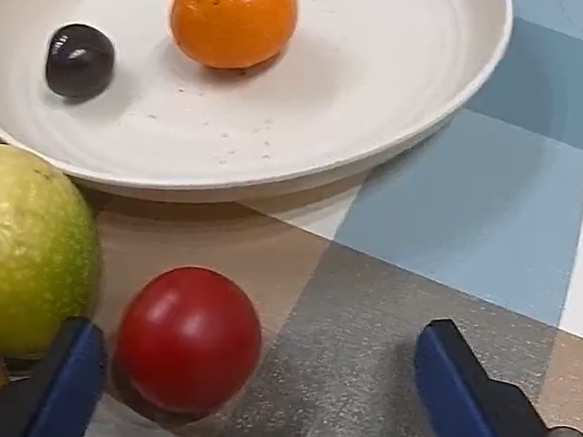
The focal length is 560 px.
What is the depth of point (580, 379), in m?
0.12
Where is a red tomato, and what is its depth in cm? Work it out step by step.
Position in the image: (189, 340)
Opposite edges: (131, 299), (240, 392)
Span in the image = √((240 − 131)² + (392 − 299)²) = 143 px
True span ≈ 2.9 cm
Distance from the camera = focal length × true span ÷ span in the image = 560 × 2.9 ÷ 143 = 11.4 cm
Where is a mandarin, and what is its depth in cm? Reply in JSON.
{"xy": [233, 15], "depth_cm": 16.3}
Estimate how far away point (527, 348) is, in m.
0.12
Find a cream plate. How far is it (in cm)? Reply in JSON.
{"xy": [415, 71], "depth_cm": 18.0}
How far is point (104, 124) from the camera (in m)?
0.18
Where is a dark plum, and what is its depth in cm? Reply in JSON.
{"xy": [79, 60], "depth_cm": 17.7}
